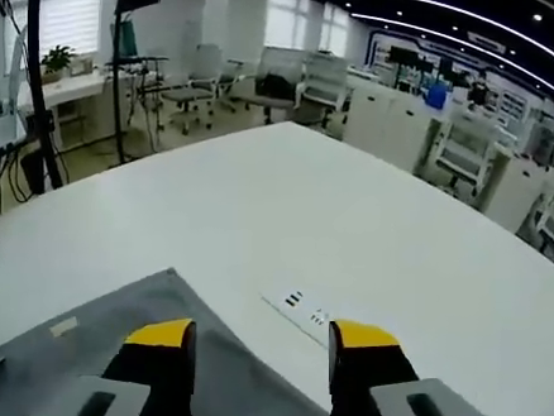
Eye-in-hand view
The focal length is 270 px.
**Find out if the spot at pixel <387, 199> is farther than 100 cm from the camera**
Nope

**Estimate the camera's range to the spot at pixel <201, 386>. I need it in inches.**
~8.7 in

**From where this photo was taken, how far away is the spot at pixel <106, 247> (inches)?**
~13.6 in

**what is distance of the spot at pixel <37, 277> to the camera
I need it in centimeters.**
~26.3 cm

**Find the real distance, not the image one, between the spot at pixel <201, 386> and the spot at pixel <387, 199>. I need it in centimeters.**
~53.5 cm

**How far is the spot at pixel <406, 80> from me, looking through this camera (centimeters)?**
~469.7 cm

